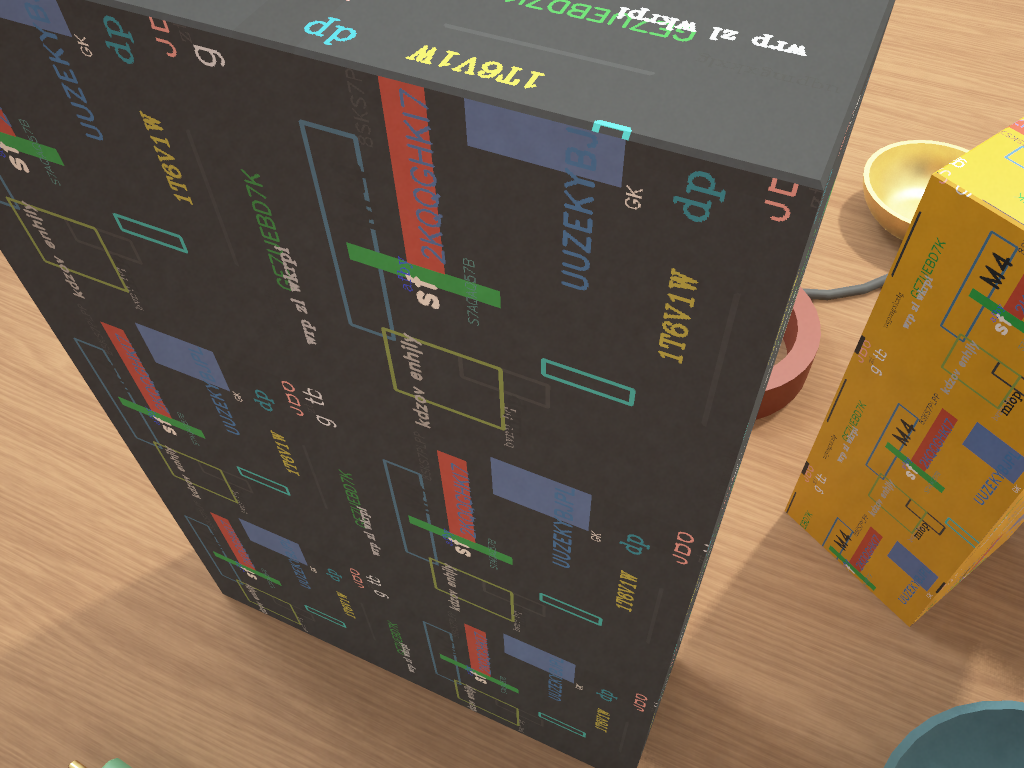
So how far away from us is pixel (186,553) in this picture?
40.9 cm or so.
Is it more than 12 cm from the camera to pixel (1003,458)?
yep
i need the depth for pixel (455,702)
It's 36.3 cm away.
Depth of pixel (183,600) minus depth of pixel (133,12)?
Close to 25.1 cm.
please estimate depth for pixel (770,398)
It's 43.6 cm away.
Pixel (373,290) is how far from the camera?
Roughly 17.2 cm.
